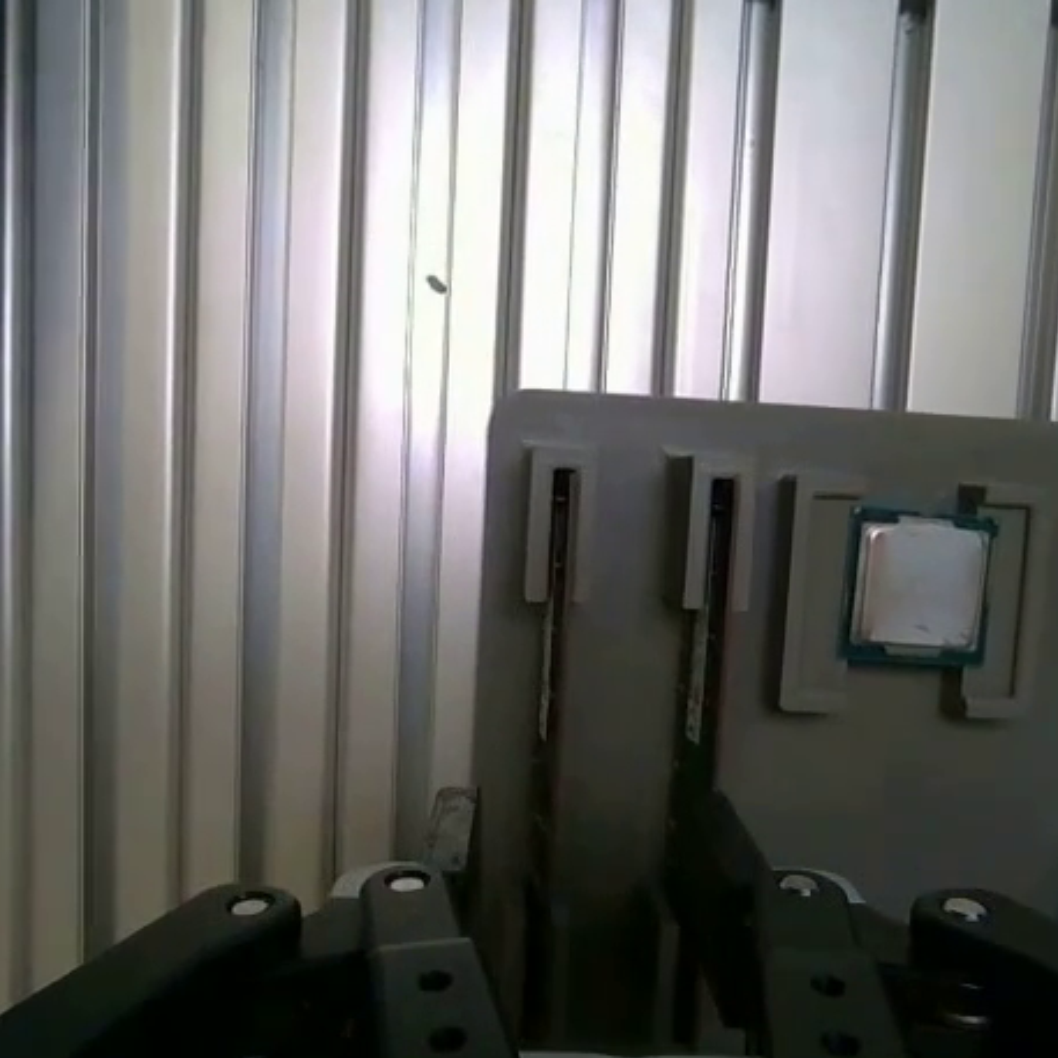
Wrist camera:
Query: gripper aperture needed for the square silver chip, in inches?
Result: roughly 1.3 inches
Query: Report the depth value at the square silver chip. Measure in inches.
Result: roughly 8.6 inches
